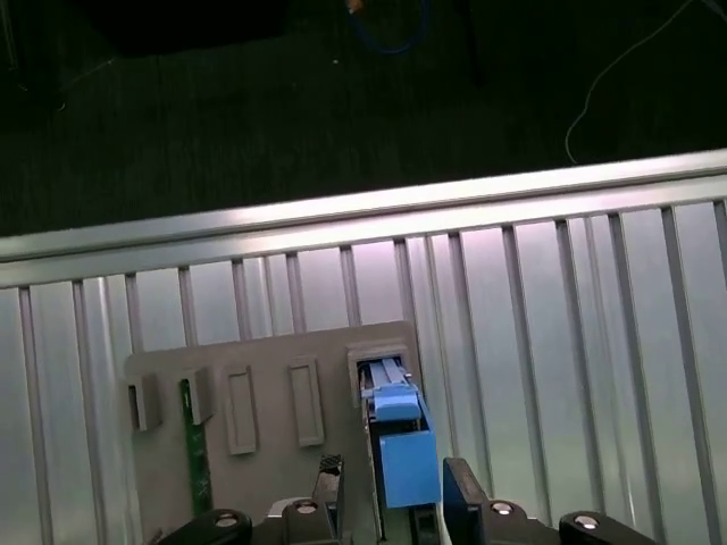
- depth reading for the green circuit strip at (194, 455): 294 millimetres.
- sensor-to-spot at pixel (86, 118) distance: 1138 millimetres.
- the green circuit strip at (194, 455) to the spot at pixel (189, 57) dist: 1140 millimetres.
